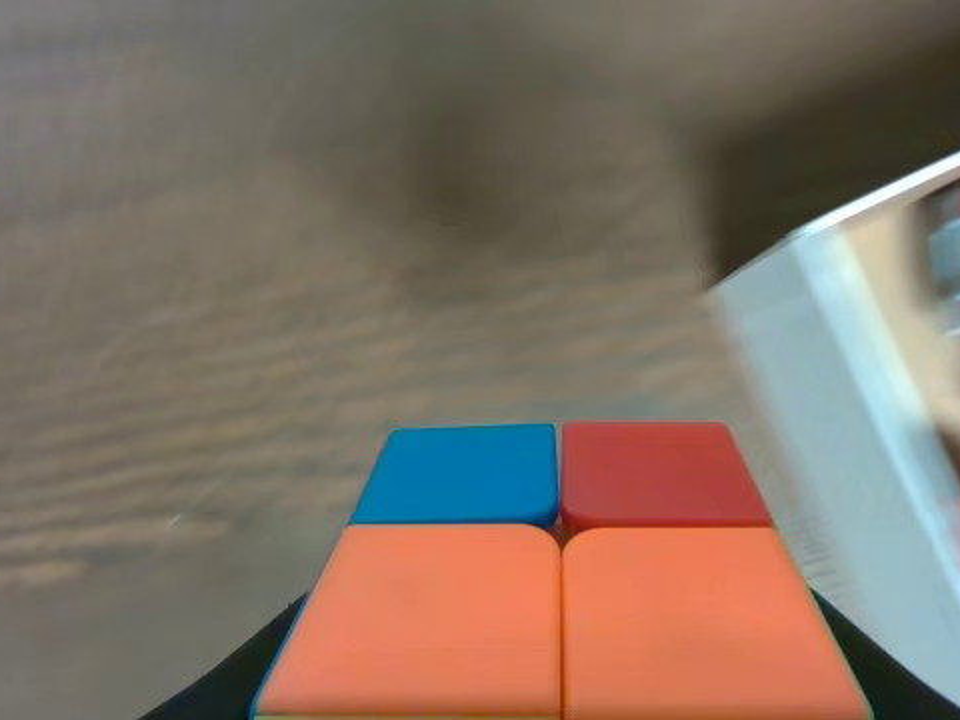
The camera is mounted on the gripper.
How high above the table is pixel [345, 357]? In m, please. 0.000 m
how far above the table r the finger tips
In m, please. 0.172 m
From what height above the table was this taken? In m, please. 0.269 m
